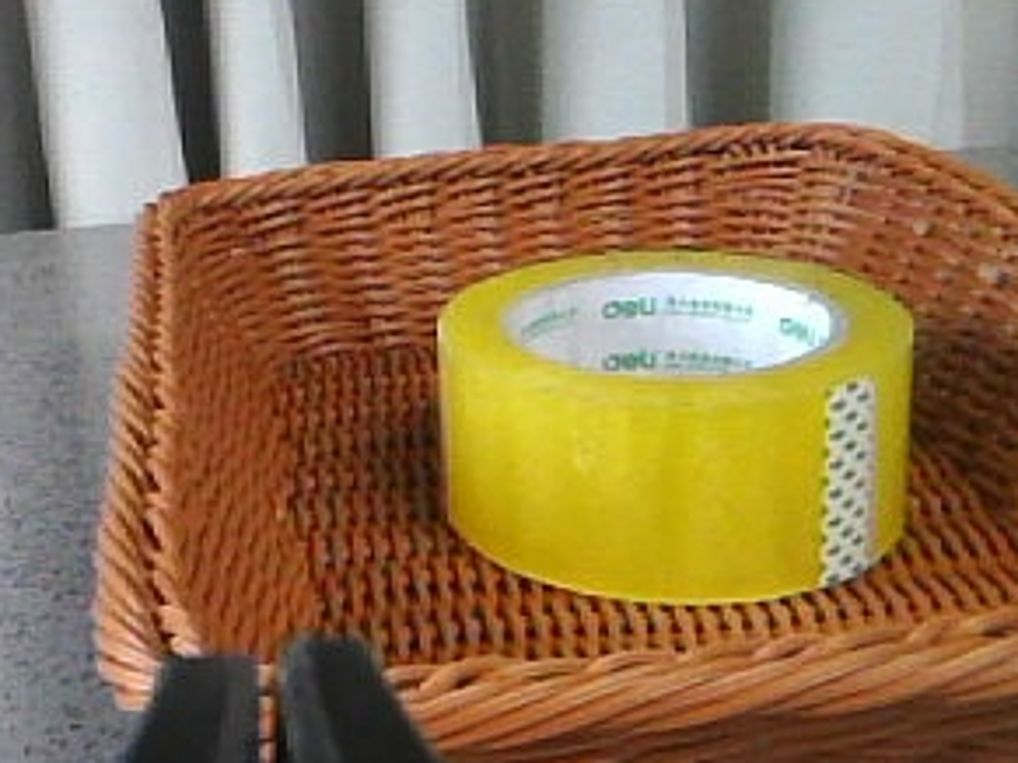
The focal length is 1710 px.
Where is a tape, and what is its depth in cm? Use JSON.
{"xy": [673, 421], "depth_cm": 37.4}
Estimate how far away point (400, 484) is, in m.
0.468
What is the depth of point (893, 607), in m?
0.388
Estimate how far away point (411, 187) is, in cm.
56.2
